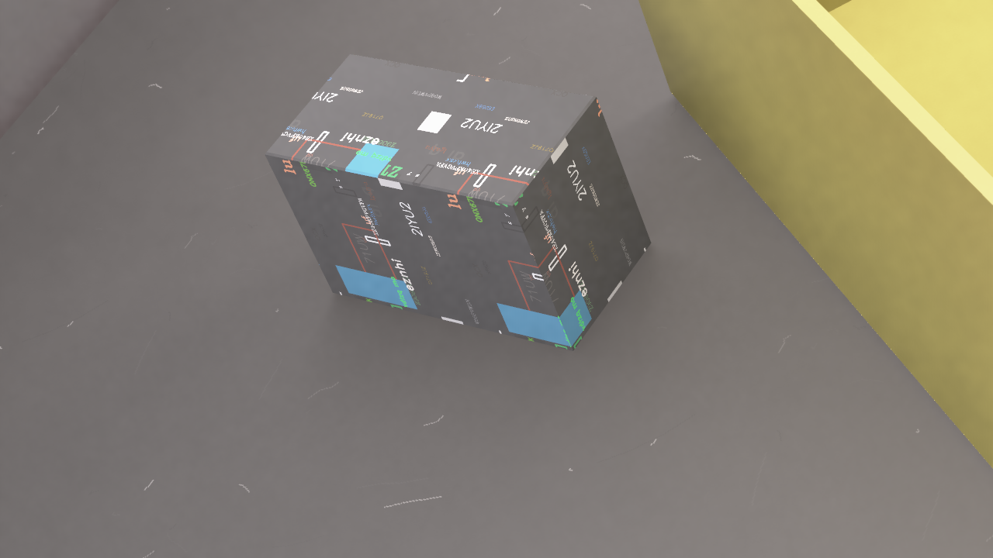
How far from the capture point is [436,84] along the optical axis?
1037mm

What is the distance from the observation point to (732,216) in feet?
3.441

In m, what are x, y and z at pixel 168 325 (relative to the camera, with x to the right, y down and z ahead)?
(-0.137, 0.019, 1.110)

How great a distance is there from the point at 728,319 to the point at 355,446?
15.1cm

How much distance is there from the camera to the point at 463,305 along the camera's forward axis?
3.414 ft

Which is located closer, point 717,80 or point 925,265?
point 925,265

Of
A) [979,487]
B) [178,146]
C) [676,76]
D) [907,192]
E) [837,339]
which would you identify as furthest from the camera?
[178,146]

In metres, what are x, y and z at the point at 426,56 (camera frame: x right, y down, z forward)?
(-0.031, -0.100, 1.189)

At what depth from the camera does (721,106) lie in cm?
103.2

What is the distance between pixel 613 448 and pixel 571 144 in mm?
115

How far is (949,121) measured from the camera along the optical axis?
40.98 inches

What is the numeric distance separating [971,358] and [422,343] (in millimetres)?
264

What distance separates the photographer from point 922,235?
844 mm

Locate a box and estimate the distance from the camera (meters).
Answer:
(462, 198), 0.985 meters

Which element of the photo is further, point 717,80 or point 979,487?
point 717,80

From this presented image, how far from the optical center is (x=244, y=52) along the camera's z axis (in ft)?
4.057

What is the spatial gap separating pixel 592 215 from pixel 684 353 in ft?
0.209

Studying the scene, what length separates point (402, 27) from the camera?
3.975 feet
